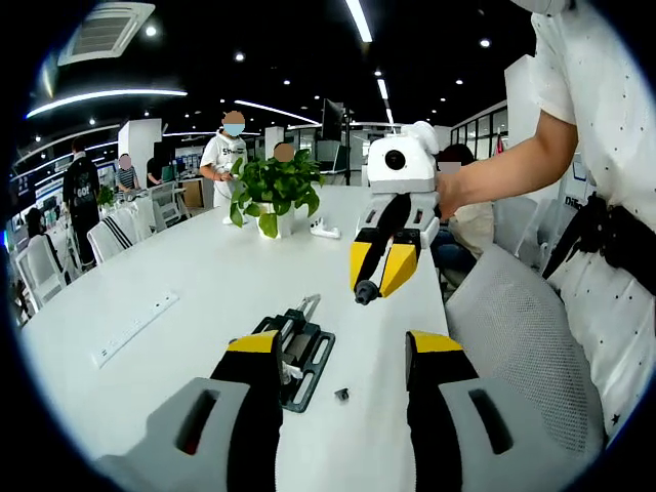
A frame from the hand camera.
Please report the distance between the lens and the surface at (354, 420). (Unit: cm) Answer in a sentence.

The z-distance from the camera to the surface at (354, 420) is 19.8 centimetres.

What is the depth value of the potted plant at (269, 189), in cm? Answer in a sentence.

The potted plant at (269, 189) is at a depth of 65.1 centimetres.

Depth of the surface at (476, 245) minus depth of the surface at (402, 250), in cm? Answer in a sentence.

Relative to the surface at (402, 250), the surface at (476, 245) is further back by 88.9 centimetres.

Need depth of the long white table at (206, 271) from the camera. (Unit: cm) Answer in a sentence.

The camera is separated from the long white table at (206, 271) by 52.1 centimetres.

Give me the range from the camera to the surface at (229, 233). (Unit: cm) Answer in a sentence.

From the lens, the surface at (229, 233) is about 79.2 centimetres away.

